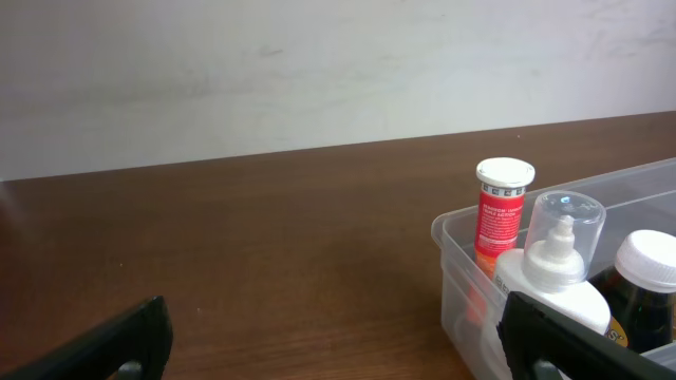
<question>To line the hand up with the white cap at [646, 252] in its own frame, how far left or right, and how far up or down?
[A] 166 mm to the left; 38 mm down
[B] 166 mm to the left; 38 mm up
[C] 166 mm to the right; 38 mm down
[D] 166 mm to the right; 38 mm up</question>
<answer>C</answer>
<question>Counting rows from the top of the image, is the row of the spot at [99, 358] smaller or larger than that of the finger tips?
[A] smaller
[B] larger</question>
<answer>B</answer>
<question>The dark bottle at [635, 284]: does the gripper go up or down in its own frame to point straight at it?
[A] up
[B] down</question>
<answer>B</answer>
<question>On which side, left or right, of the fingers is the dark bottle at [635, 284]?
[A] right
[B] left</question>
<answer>A</answer>
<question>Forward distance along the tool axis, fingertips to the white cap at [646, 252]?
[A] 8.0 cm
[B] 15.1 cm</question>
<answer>A</answer>
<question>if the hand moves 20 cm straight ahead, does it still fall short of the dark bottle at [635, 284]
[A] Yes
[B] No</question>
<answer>B</answer>
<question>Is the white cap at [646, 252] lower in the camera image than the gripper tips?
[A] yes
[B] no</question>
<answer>B</answer>
